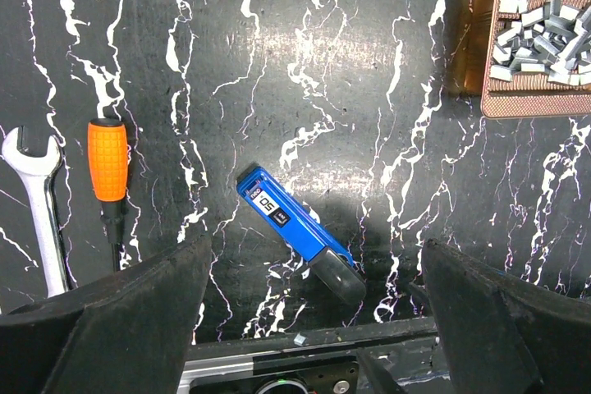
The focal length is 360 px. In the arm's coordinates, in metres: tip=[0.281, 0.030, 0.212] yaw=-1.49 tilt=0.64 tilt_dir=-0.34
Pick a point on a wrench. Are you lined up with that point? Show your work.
Wrench: at (35, 164)
Going straight down, the gripper lands at: (255, 159)
Gap right in the image ≈ -0.171 m
Gap up in the image ≈ 0.006 m
Image right, in the arm's axes = (cos(yaw), sin(yaw)) = (cos(-1.49), sin(-1.49)) = (0.081, -0.997)
Image up, in the arm's axes = (-sin(yaw), cos(yaw)) = (0.997, 0.081)
Move = gap right × image right + gap up × image up = -0.171 × (0.081, -0.997) + 0.006 × (0.997, 0.081) = (-0.008, 0.171) m
Target = tip + move = (0.281, 0.030) + (-0.008, 0.171) = (0.273, 0.201) m
Distance to move = √((-0.008)² + 0.171²) = 0.171 m
Lined up (within 0.02 m)? 0.171 ≥ 0.02, so no
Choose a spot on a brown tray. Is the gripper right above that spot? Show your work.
Brown tray: at (525, 98)
Going straight down, the gripper lands at: (255, 159)
Gap right in the image ≈ 0.245 m
Gap up in the image ≈ 0.056 m
Image right, in the arm's axes = (cos(yaw), sin(yaw)) = (cos(-1.49), sin(-1.49)) = (0.081, -0.997)
Image up, in the arm's axes = (-sin(yaw), cos(yaw)) = (0.997, 0.081)
Move = gap right × image right + gap up × image up = 0.245 × (0.081, -0.997) + 0.056 × (0.997, 0.081) = (0.076, -0.240) m
Target = tip + move = (0.281, 0.030) + (0.076, -0.240) = (0.357, -0.210) m
Distance to move = √(0.076² + (-0.240)²) = 0.252 m
Lined up (within 0.02 m)? 0.252 ≥ 0.02, so no
